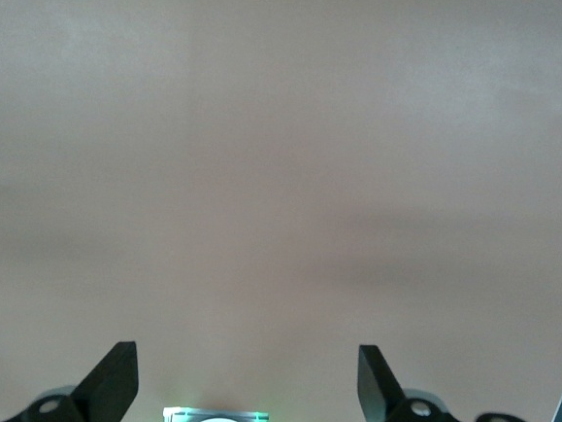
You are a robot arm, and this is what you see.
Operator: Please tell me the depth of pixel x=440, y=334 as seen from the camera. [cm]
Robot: 68.5 cm.
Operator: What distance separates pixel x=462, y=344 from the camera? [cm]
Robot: 69.3 cm.
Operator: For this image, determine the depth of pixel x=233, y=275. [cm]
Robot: 62.8 cm.
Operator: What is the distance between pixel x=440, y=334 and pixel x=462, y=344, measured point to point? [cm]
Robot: 5.1 cm.
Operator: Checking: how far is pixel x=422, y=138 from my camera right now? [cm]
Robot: 58.9 cm.
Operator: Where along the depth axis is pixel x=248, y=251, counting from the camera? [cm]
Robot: 61.8 cm.
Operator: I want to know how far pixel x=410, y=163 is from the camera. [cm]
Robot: 59.8 cm.
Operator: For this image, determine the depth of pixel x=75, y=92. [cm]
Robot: 53.8 cm.
